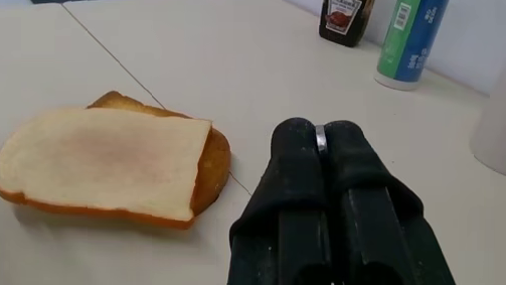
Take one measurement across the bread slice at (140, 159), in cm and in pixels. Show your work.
True size ≈ 15.3 cm
Opposite edges: (7, 142), (228, 171)
Size in pixels = √((228 - 7)² + (171 - 142)²) = 223 px
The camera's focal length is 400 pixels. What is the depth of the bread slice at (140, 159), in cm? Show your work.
Distance from the camera = focal length · true size / size in pixels = 400 · 15.3 / 223 = 27.4 cm
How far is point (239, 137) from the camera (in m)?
0.37
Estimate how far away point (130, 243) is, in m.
0.25
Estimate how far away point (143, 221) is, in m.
0.25
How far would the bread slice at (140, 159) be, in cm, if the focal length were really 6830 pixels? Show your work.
Distance from the camera = focal length · true size / size in pixels = 6830 · 15.3 / 223 = 468.6 cm
